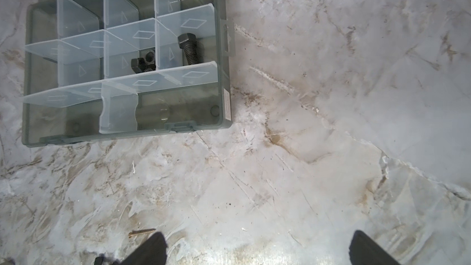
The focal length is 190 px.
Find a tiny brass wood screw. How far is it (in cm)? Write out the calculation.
Position in the image: (135, 232)
Endpoints: (128, 235), (155, 228)
Apparent span = sqrt((155 - 128)**2 + (235 - 228)**2) = 28 px
Physical span ~ 4.0 cm
Distance = focal length * physical span / apparent span = 190 * 4.0 / 28 = 27.1 cm
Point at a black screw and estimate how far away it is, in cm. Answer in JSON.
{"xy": [186, 39], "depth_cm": 25.5}
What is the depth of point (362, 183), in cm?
22.5
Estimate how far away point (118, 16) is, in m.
0.262
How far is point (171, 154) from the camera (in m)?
0.275
